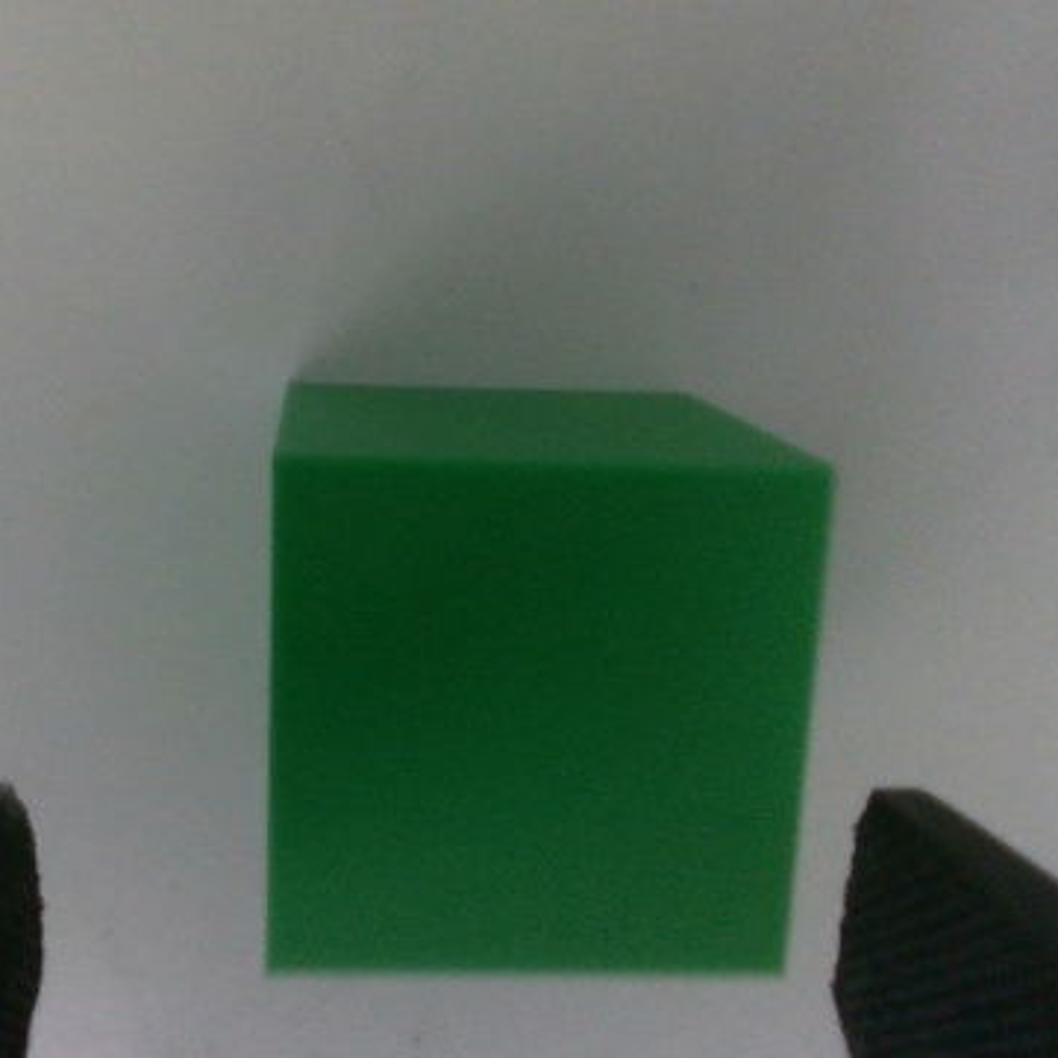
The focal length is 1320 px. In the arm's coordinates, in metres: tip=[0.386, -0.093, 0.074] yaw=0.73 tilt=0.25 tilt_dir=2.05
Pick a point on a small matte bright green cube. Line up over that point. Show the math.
Small matte bright green cube: at (536, 683)
Going straight down, the gripper lands at: (435, 892)
Error right in the picture: about 0.009 m
Error up in the picture: about 0.019 m
Picture right, in the arm's axes = (cos(yaw), sin(yaw)) = (cos(0.73), sin(0.73)) = (0.745, 0.667)
Picture up, in the arm's axes = (-sin(yaw), cos(yaw)) = (-0.667, 0.745)
Move = error right * picture right + error up * picture up = 0.009 * (0.745, 0.667) + 0.019 * (-0.667, 0.745) = (-0.006, 0.020) m
Goal = tip + move = (0.386, -0.093) + (-0.006, 0.020) = (0.380, -0.073) m
Length of the move = sqrt((-0.006)^2 + 0.020^2) = 0.021 m
Lined up already (within 0.02 m)? 0.021 >= 0.02, so no
